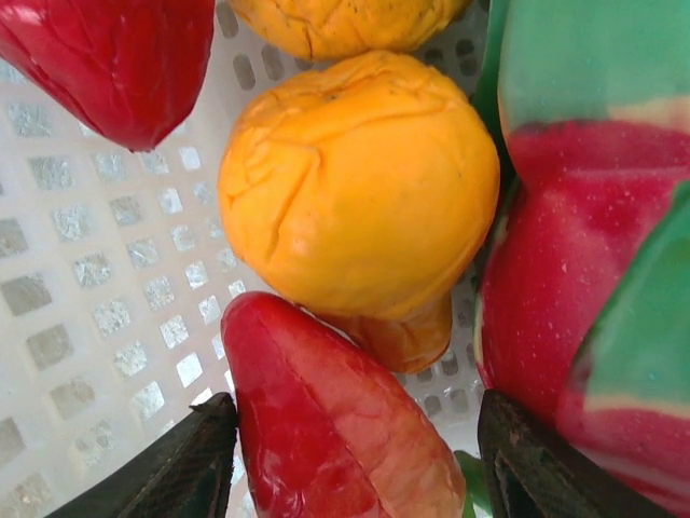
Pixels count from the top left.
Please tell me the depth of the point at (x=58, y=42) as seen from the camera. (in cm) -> 6.5
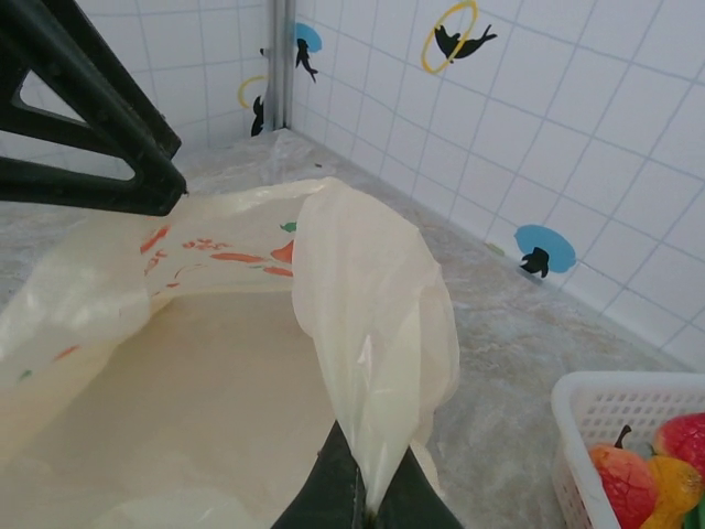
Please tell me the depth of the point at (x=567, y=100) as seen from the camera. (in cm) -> 51.0
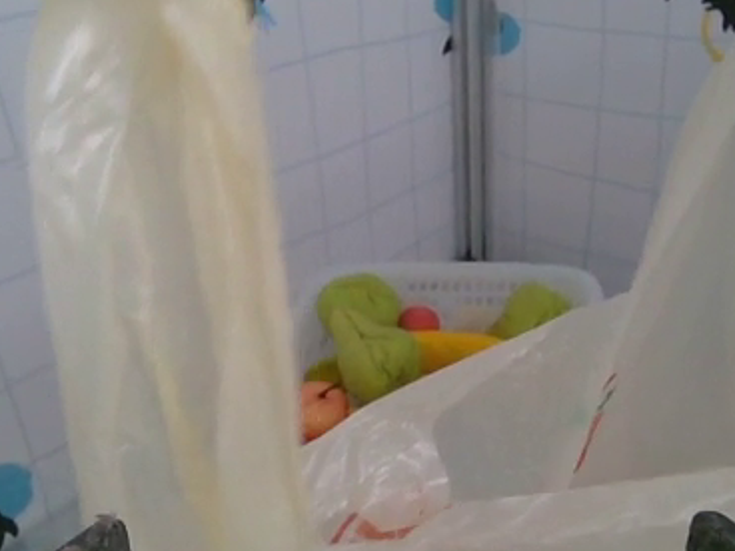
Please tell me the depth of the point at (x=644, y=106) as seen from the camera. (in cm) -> 80.4
